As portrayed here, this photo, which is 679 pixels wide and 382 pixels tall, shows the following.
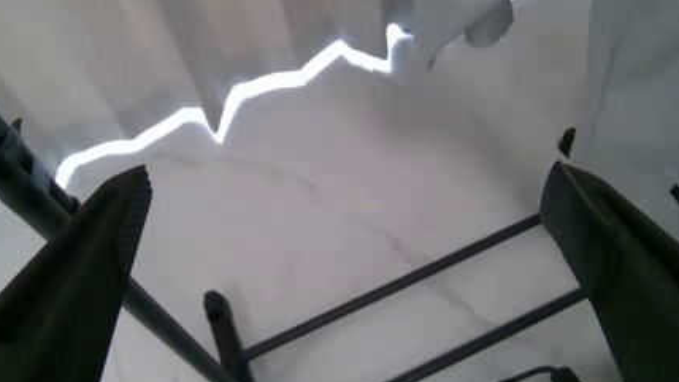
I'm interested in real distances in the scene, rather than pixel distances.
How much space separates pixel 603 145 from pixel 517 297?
306mm

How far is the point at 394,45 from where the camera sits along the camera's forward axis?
1.215 metres

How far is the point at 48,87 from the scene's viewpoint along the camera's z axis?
986 millimetres

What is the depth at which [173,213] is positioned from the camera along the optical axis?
1.014 m

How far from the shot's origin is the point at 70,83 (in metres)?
0.996

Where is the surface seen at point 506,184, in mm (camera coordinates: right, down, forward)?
(301, -12, 953)

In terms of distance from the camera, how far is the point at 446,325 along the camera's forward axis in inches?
32.00

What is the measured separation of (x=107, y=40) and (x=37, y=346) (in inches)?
39.38

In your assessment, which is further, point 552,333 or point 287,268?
point 287,268

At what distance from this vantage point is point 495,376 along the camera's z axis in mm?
758

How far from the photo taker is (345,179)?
100.9 centimetres

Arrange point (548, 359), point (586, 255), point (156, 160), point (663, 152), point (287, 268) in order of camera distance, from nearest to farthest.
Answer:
point (586, 255), point (663, 152), point (548, 359), point (287, 268), point (156, 160)

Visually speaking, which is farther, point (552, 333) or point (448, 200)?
point (448, 200)

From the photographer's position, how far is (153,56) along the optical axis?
1029 mm

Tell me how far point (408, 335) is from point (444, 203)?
0.257 meters

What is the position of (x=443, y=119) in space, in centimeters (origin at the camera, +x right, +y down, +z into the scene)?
(20.9, -14.6, 106.7)

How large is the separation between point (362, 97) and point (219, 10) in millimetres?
351

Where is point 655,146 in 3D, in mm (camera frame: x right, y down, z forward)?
(333, -47, 561)

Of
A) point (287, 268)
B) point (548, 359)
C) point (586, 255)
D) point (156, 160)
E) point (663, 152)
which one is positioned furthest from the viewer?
point (156, 160)

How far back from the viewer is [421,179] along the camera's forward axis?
985 millimetres

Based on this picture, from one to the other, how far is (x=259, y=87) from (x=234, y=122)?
0.362ft

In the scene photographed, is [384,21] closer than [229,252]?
No
